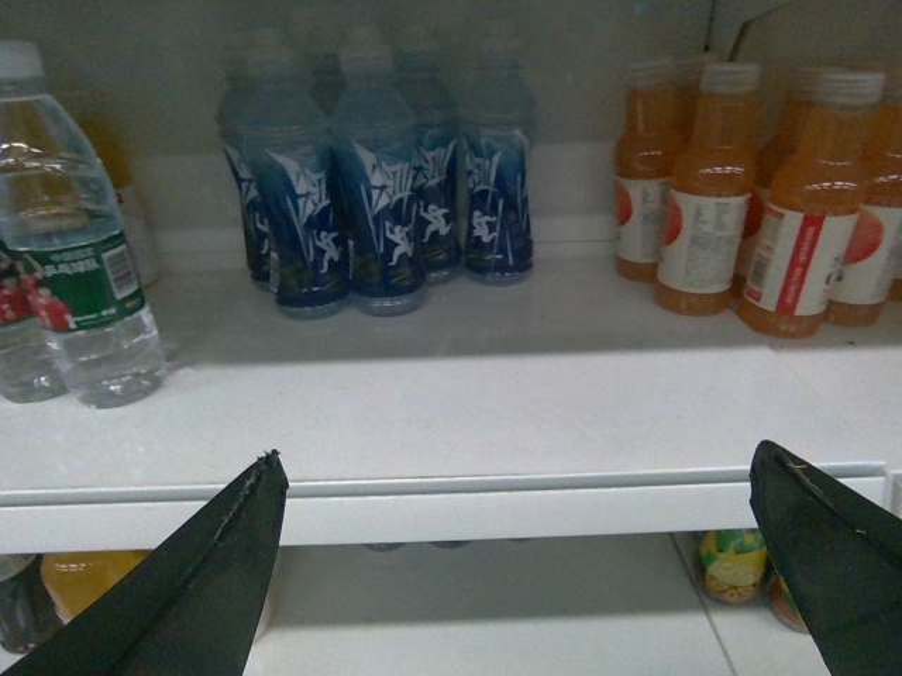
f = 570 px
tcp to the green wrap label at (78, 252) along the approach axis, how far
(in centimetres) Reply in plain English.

Projected onto the approach axis, the distance from the fingertips to the green wrap label at (78, 252) comes to 24.6 centimetres.

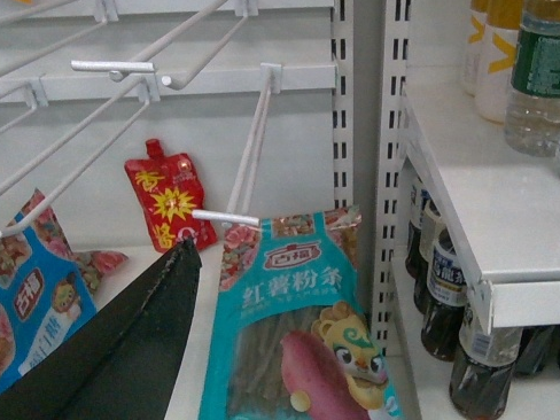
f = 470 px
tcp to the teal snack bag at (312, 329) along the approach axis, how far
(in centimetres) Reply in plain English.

Projected onto the approach axis, the distance from the fingertips to the teal snack bag at (312, 329) comes to 25.3 centimetres.

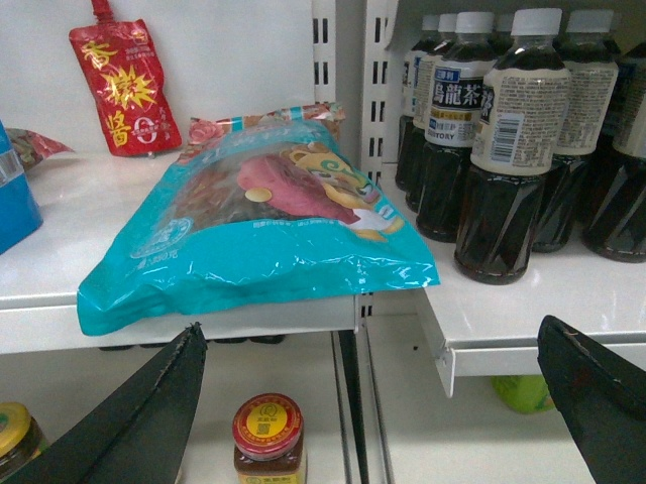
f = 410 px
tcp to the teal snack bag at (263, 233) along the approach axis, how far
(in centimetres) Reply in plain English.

Projected onto the approach axis, the distance from the fingertips to the teal snack bag at (263, 233) comes to 15.2 centimetres.

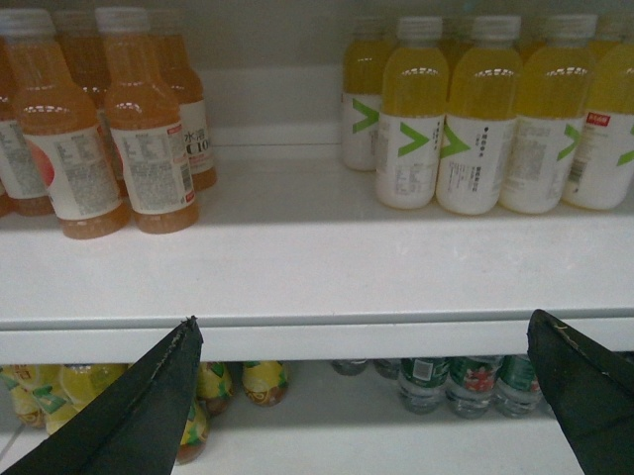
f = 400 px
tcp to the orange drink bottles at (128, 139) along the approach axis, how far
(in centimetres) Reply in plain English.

Projected onto the approach axis, the distance from the fingertips to the orange drink bottles at (128, 139) comes to 27.3 centimetres.

